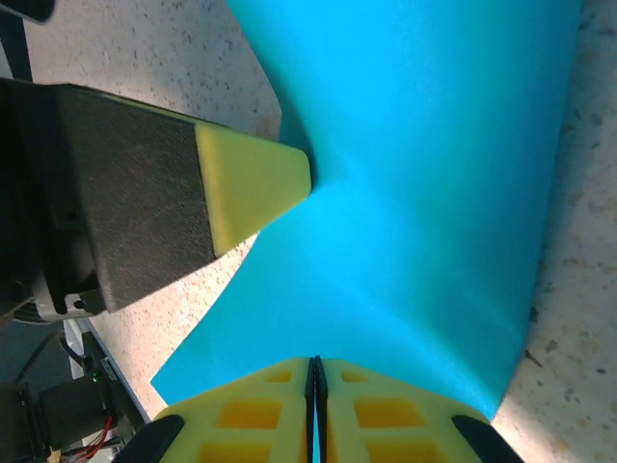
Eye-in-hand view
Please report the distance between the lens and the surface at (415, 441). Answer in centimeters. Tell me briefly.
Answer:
The surface at (415, 441) is at a depth of 5.6 cm.
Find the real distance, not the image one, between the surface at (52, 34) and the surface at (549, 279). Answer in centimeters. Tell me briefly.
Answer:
As the crow flies, the surface at (52, 34) to the surface at (549, 279) is 47.1 cm.
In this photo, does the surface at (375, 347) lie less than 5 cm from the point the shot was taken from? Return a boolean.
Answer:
false
